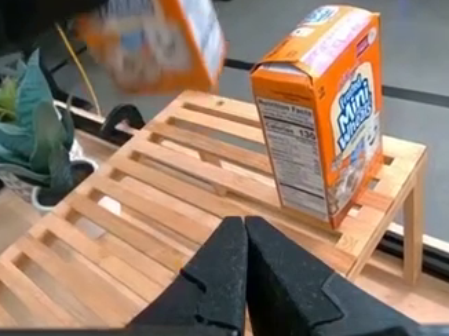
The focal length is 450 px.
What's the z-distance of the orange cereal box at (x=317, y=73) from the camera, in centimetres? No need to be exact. 22 centimetres
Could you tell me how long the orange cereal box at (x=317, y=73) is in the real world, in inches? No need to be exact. 5 inches
